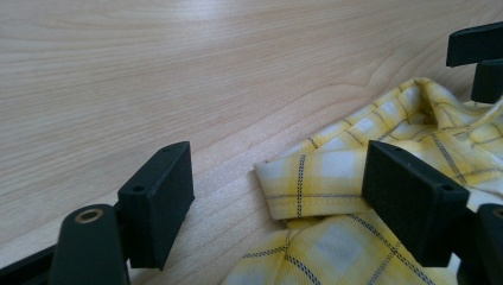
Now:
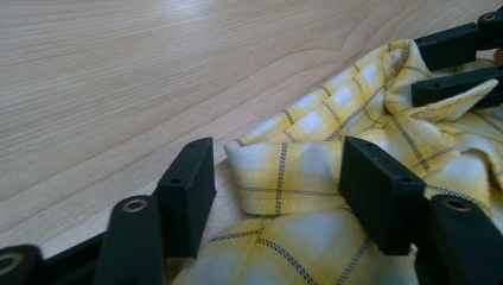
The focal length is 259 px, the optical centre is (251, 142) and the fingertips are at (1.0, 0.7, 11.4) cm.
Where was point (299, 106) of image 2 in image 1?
[322, 134]
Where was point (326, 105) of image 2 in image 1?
[349, 132]
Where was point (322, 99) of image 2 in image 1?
[344, 128]
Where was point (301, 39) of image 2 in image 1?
[331, 74]
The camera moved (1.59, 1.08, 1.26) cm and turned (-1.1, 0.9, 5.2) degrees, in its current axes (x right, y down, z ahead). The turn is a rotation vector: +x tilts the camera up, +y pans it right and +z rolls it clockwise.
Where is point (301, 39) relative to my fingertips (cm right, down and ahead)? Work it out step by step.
In image 1: (331, 74)
Lens distortion: small
Without the rotation = (331, 74) rotated by (1.1, -0.9, -5.2) degrees = (320, 62)
Disparity in y = 62 − 39 = 23 px
Pixels from centre = 62 − 142 = -80 px
Depth = (focal length × move down − pixels from centre × move ahead) ÷ disparity = (259 × 1.08 − (-80) × 1.26) ÷ 23 = (279.72 − (-100.8)) ÷ 23 = 380.52 ÷ 23 = 16.5 cm
Right of the camera = (x − centre x) × depth ÷ focal length = (301 − 251) × 16.5 ÷ 259 = 3.2 cm
Down from the camera = (y − centre y) × depth ÷ focal length = (39 − 142) × 16.5 ÷ 259 = -6.6 cm
From the fingertips = (right, down, depth) − fingertips = (3.2, -6.6, 16.5) − (1.0, 0.7, 11.4) = (2.2, -7.3, 5.1) cm
Is that point where the fingertips would close? no
